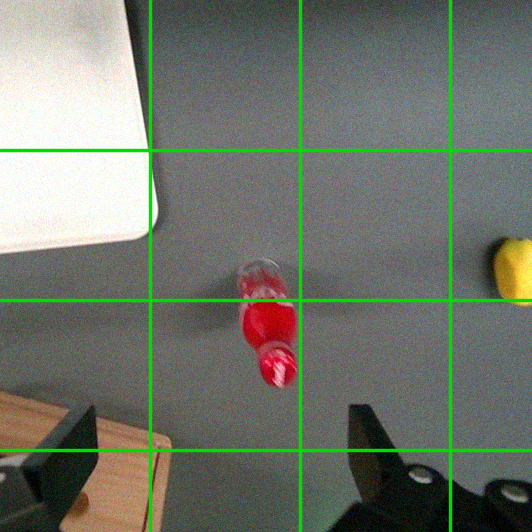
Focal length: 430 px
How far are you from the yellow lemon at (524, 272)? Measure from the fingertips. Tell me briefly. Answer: That's about 43.8 centimeters.
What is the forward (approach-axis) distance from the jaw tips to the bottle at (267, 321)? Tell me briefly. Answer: Around 20.4 centimeters to go.
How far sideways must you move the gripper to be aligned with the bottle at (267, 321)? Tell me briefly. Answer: Estimate: 2.8 centimeters to the right.
